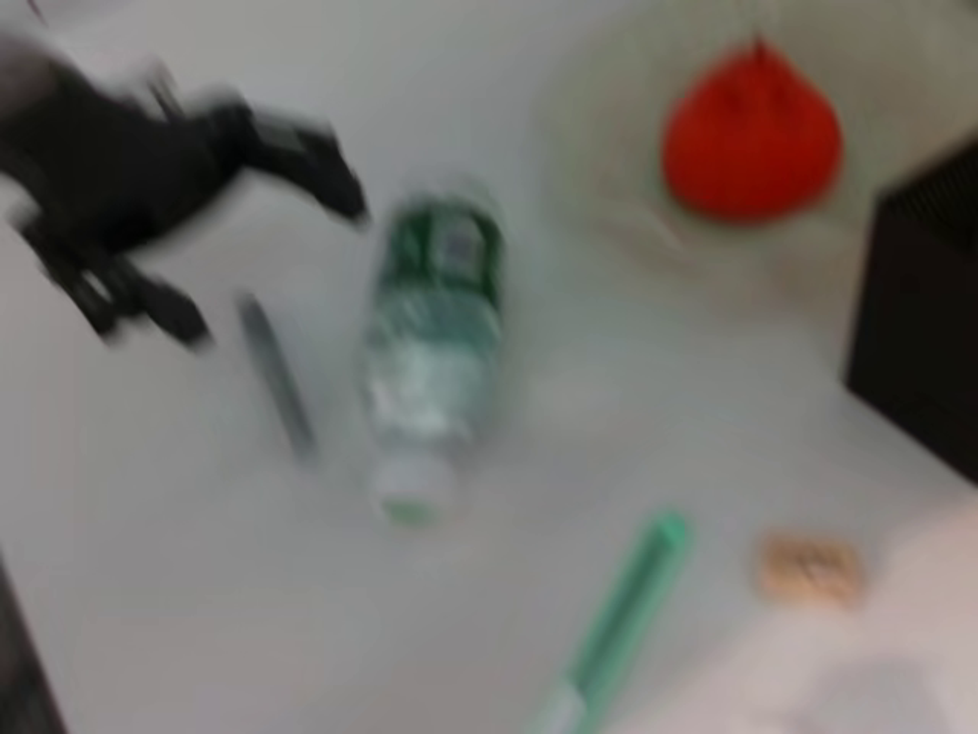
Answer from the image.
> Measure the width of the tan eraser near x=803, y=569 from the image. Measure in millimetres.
22 millimetres
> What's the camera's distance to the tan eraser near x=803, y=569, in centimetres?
32.7 centimetres
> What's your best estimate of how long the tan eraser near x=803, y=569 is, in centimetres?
3.6 centimetres
